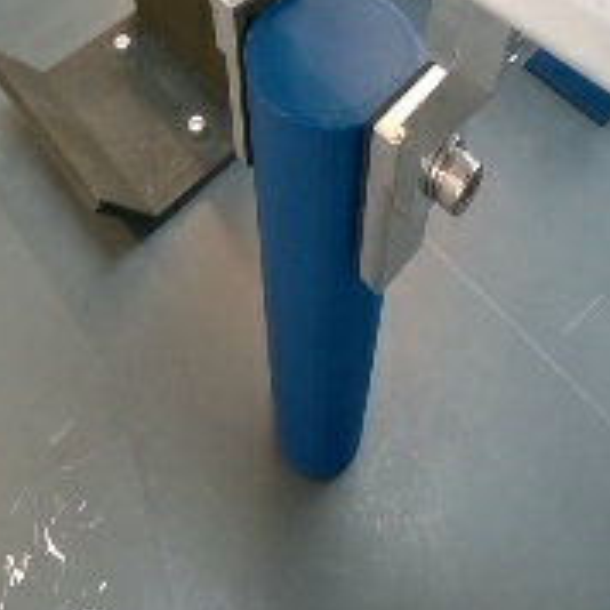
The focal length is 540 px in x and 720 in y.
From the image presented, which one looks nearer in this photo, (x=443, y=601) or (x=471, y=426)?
(x=443, y=601)

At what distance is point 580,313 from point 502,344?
0.152 feet

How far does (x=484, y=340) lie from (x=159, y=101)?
0.21m

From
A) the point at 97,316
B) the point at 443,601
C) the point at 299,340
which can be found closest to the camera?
the point at 299,340

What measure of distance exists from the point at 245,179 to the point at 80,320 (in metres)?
0.10

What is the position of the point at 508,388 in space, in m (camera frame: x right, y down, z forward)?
(0.097, 0.030, 0.255)

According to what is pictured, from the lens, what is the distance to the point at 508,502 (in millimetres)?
233

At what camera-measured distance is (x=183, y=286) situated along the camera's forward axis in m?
0.27

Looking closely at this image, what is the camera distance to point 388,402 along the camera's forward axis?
251 mm

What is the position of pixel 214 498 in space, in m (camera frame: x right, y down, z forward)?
(-0.039, 0.062, 0.230)

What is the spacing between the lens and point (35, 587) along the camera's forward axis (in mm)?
213

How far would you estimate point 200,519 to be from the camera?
0.743 feet

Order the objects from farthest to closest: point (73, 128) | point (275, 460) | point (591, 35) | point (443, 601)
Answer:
point (73, 128) > point (275, 460) > point (443, 601) > point (591, 35)

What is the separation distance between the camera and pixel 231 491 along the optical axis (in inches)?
9.11

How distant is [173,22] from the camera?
1.057 ft

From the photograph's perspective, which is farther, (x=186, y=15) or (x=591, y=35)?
(x=186, y=15)

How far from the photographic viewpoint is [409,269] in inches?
11.09

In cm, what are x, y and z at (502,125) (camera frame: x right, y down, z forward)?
(12.1, -8.3, 32.8)

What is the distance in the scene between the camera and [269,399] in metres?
0.25

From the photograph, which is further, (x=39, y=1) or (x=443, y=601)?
(x=39, y=1)

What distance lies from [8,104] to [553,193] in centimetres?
32.9

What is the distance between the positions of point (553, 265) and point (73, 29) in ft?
1.05

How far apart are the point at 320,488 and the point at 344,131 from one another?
5.83 inches
